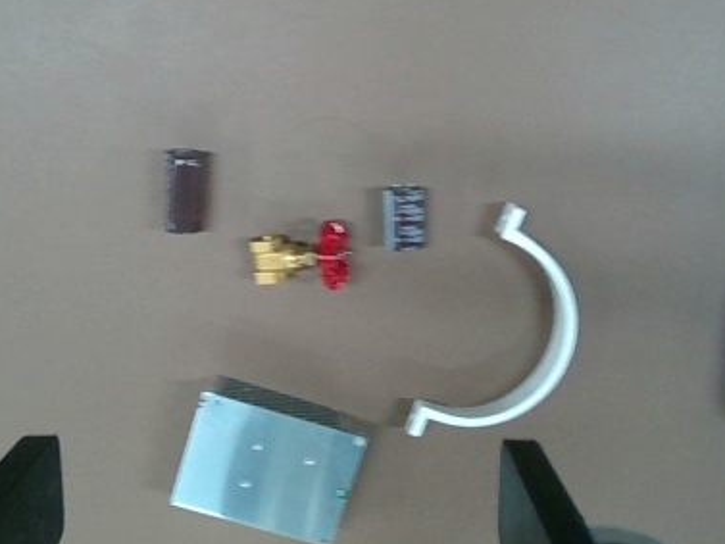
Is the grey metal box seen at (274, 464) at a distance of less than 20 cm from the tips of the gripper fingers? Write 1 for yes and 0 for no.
0

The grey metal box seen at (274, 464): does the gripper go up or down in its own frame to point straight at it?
down

